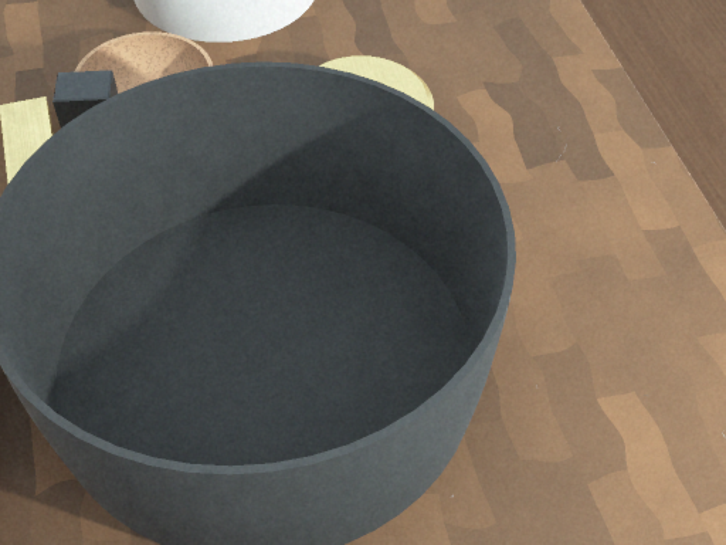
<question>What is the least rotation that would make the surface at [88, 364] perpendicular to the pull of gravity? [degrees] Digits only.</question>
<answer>0</answer>
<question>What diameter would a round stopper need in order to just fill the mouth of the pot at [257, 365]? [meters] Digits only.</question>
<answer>0.22</answer>
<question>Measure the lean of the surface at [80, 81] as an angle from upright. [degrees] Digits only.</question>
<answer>90</answer>
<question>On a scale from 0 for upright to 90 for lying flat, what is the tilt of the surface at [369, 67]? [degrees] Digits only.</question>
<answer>90</answer>
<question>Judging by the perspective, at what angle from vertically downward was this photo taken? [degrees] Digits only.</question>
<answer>39</answer>
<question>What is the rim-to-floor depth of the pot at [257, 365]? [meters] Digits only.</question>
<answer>0.09</answer>
